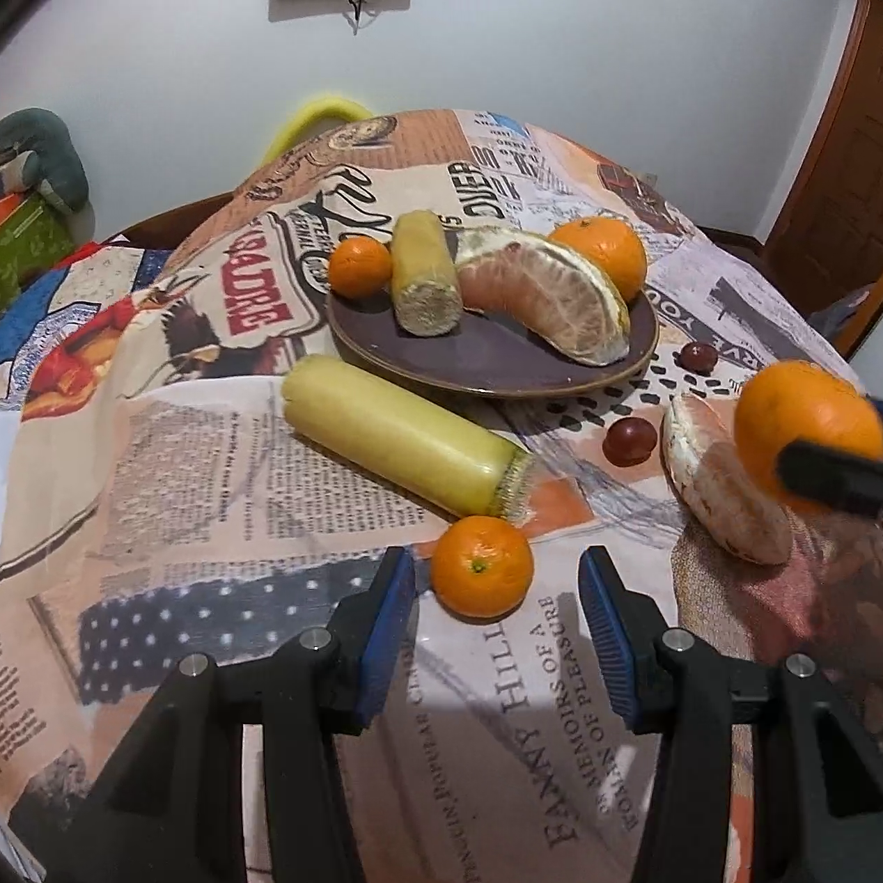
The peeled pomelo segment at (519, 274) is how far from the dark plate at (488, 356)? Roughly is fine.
The straight-line distance between the dark plate at (488, 356) and the peeled pomelo segment at (519, 274) is 5 centimetres.
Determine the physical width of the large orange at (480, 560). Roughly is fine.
Measured across, the large orange at (480, 560) comes to 3 centimetres.
